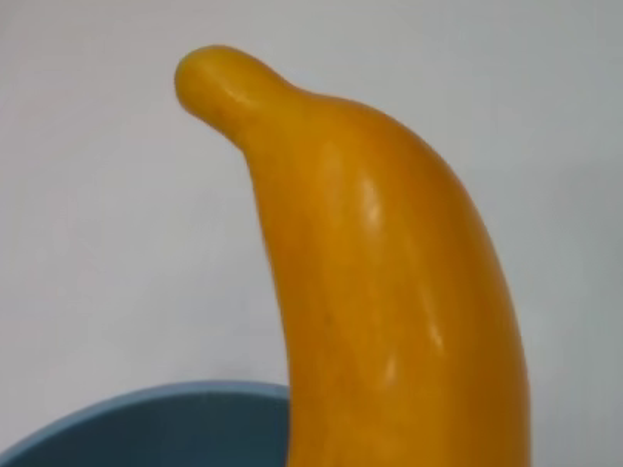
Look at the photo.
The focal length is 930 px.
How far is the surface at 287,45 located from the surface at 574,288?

9 inches

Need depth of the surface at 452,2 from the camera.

18 inches

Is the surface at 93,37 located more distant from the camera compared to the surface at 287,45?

yes

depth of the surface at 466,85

16 inches

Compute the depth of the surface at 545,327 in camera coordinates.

13 inches

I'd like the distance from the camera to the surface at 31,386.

16 inches

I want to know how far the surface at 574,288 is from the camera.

13 inches

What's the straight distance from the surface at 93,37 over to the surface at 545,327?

14 inches

